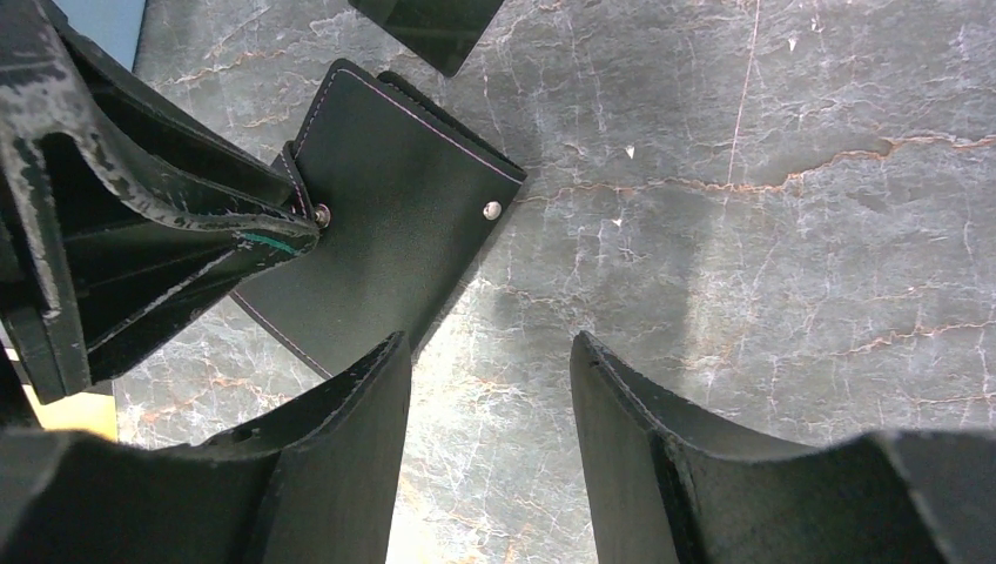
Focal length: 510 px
Prompt: What's the spacing between the jaw tips and the card holder at pixel <416, 187>? A rough figure will do. Reply in plain English.
Response: The gap is 6cm.

